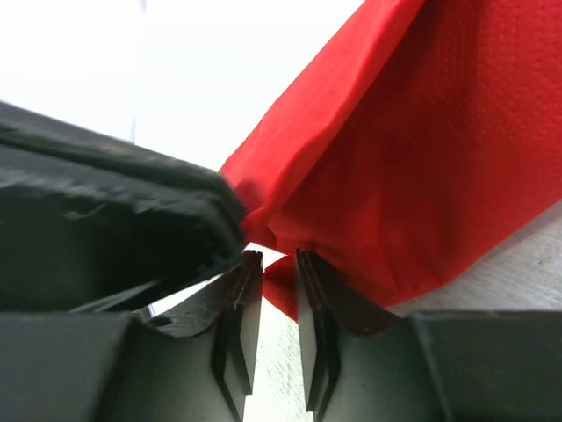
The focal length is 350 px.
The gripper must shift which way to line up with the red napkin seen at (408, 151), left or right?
right
